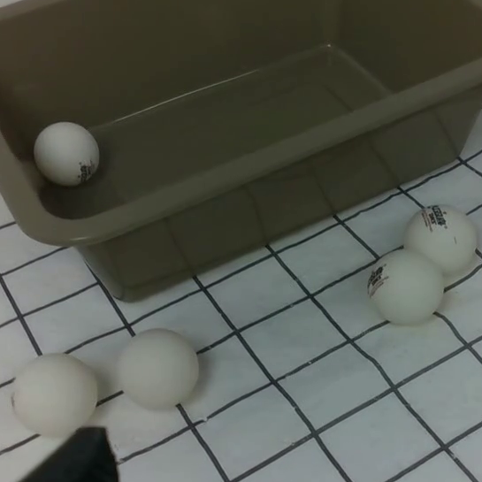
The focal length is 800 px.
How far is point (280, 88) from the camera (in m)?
0.56
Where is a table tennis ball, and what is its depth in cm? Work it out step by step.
Location: (65, 152)
Opposite edges: (34, 154), (99, 154)
Apparent span = 99 − 34 = 65 px
True span ≈ 4.0 cm
Depth = focal length × true span / apparent span = 800 × 4.0 / 65 = 49.2 cm
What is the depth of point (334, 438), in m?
0.38
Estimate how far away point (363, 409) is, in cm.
39.3
